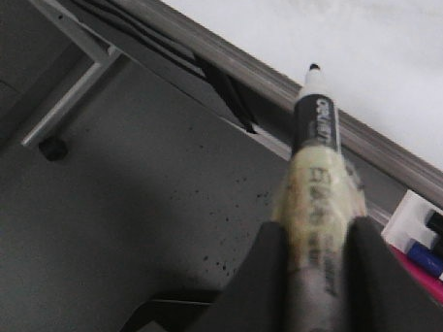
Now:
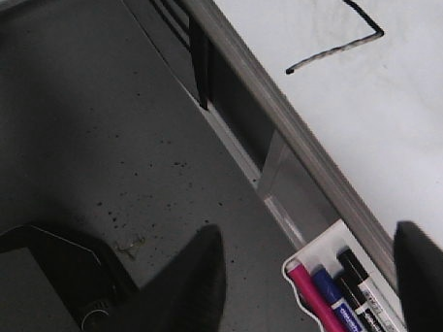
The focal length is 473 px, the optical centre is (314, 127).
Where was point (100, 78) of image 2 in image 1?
[163, 145]
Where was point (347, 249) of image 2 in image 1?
[433, 213]
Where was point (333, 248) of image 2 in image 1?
[419, 217]
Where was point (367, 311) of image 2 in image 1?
out of view
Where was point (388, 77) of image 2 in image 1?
[375, 3]
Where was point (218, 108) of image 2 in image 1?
[263, 125]
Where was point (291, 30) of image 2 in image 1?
[260, 4]
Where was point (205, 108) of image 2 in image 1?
[253, 132]
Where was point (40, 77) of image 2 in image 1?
[113, 165]
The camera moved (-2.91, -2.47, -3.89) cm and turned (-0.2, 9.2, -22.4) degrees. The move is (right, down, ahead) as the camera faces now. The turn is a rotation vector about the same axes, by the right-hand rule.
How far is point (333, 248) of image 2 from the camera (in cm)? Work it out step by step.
Match in image 1: (419, 217)
Lens distortion: small
With the camera's turn undone = (419, 217) rotated by (0.2, -9.2, 22.4) degrees = (302, 232)
Parallax in x = 302 − 333 = -31 px
Pixels from centre = 302 − 314 = -12 px
Depth = (focal length × move right − pixels from centre × move ahead) / parallax = (473 × (-2.91) − (-12) × (-3.89)) / (-31) = (-1376.43 − 46.68) / (-31) = -1423.11 / (-31) = 45.9 cm
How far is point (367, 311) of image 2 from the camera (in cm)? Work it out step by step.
Match in image 1: out of view, so can't triangulate
Depth ≈ 43.3 cm
